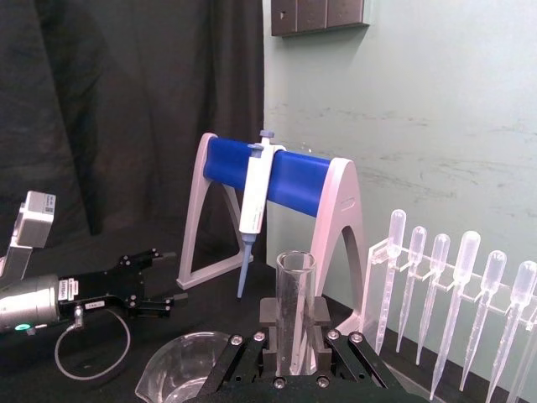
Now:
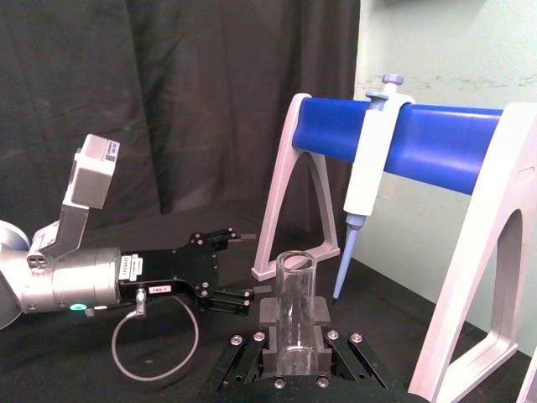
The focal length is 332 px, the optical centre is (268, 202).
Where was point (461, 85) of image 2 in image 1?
[344, 115]
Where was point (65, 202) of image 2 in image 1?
[11, 245]
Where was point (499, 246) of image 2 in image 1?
[347, 249]
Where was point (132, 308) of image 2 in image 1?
[71, 322]
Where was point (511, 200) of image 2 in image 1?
[339, 220]
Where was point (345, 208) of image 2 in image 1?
[240, 229]
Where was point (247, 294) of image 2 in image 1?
[168, 301]
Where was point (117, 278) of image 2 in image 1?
[57, 299]
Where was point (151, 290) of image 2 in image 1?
[87, 306]
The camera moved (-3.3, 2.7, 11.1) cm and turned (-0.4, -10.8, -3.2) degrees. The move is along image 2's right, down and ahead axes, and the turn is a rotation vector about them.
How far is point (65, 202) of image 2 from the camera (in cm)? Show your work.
Same point in image 1: (11, 245)
Lens distortion: small
Without the rotation = (11, 245) rotated by (0.4, 10.8, 3.2) degrees = (98, 227)
Parallax in x = 98 - 65 = 33 px
Pixels from centre = 98 - 268 = -170 px
Depth = (focal length * move right - pixels from centre * move ahead) / parallax = (332 * (-3.3) - (-170) * 11.1) / 33 = (-1095.6 - (-1887)) / 33 = 791.4 / 33 = 24.0 cm
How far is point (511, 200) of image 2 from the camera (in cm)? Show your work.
Same point in image 1: (339, 220)
Lens distortion: small
Without the rotation = (339, 220) rotated by (0.4, 10.8, 3.2) degrees = (407, 225)
Parallax in x = 407 - 511 = -104 px
Pixels from centre = 407 - 268 = 139 px
Depth = (focal length * move right - pixels from centre * move ahead) / parallax = (332 * (-3.3) - 139 * 11.1) / (-104) = (-1095.6 - 1542.9) / (-104) = -2638.5 / (-104) = 25.4 cm
